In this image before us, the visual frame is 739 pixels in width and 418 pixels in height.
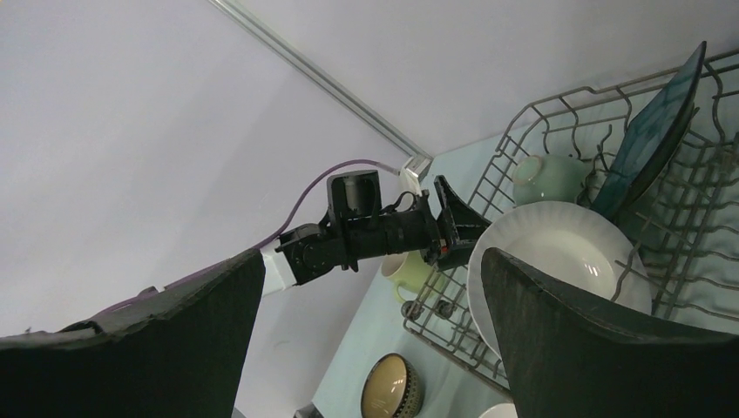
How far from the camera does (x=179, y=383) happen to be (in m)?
0.085

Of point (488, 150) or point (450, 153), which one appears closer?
point (488, 150)

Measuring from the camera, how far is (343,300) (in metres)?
0.958

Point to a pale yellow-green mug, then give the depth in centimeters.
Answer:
[410,273], 66.4 centimeters

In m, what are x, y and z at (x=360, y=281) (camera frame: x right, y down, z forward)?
(-0.033, 0.187, 0.973)

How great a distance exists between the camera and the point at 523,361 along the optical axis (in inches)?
4.23

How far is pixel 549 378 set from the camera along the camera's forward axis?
0.091m

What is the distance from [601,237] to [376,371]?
0.413 meters

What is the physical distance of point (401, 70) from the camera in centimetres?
81.9

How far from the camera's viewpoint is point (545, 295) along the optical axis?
9.3cm

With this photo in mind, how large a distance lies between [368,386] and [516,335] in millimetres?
566

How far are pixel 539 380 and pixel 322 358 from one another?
0.905m

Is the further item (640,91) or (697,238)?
(640,91)

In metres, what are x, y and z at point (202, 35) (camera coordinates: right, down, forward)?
(-0.389, -0.398, 0.851)

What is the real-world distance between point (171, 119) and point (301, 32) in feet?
1.158

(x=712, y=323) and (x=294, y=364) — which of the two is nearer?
(x=712, y=323)

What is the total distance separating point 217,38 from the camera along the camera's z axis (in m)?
0.864

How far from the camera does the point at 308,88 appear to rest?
95.3cm
